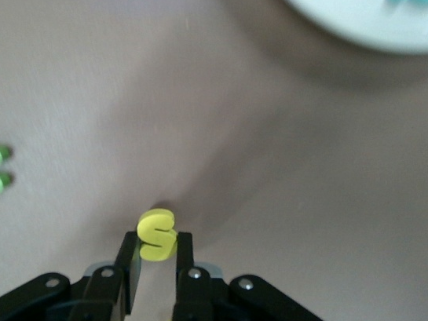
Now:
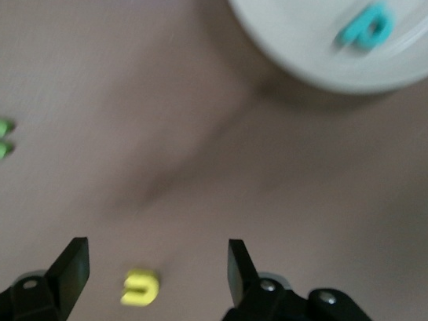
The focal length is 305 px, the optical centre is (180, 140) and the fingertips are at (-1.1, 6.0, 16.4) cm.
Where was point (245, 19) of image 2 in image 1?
out of view
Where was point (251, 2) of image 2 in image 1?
out of view
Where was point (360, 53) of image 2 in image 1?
[421, 9]
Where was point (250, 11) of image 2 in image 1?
out of view
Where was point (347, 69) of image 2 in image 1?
[410, 29]
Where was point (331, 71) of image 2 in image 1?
[392, 33]
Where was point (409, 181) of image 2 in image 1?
out of view
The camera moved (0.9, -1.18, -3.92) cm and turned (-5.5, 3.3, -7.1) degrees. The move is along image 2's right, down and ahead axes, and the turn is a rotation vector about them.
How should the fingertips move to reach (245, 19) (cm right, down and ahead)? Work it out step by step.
In image 1: out of view, so can't triangulate
Depth by eye ≈ 17.0 cm
Right of the camera = (x - centre x) × depth / focal length = (245 - 180) × 17.0 / 305 = 3.6 cm
Down from the camera = (y - centre y) × depth / focal length = (19 - 140) × 17.0 / 305 = -6.7 cm
Offset = (right, down, depth) - fingertips = (3.6, -6.7, 17.0) - (-1.1, 6.0, 16.4) = (4.7, -12.7, 0.6) cm
Between the fingers? no
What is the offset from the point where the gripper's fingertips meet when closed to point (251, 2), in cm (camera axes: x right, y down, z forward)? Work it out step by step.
In image 1: out of view, so can't triangulate
Depth by eye ≈ 17.9 cm
Right of the camera = (x - centre x) × depth / focal length = (251 - 180) × 17.9 / 305 = 4.2 cm
Down from the camera = (y - centre y) × depth / focal length = (2 - 140) × 17.9 / 305 = -8.1 cm
Offset = (right, down, depth) - fingertips = (4.2, -8.1, 17.9) - (-1.1, 6.0, 16.4) = (5.3, -14.1, 1.5) cm
Between the fingers? no
